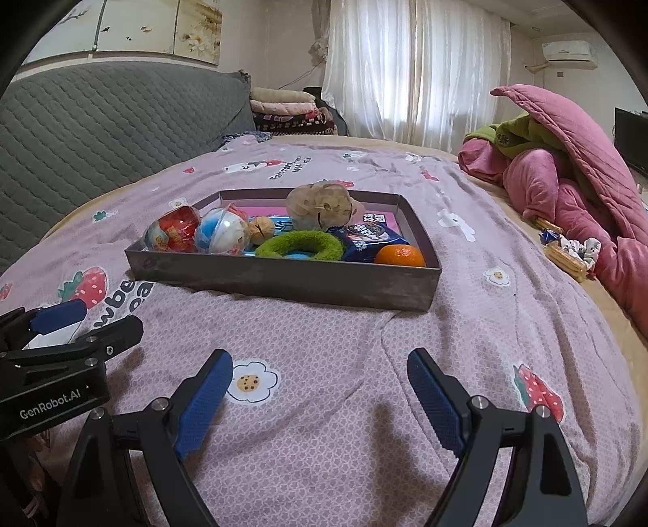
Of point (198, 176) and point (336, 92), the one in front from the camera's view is point (198, 176).
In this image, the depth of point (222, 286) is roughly 20 cm.
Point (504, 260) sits 26 cm from the camera.
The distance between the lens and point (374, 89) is 205 cm.
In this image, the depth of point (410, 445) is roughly 10 cm.
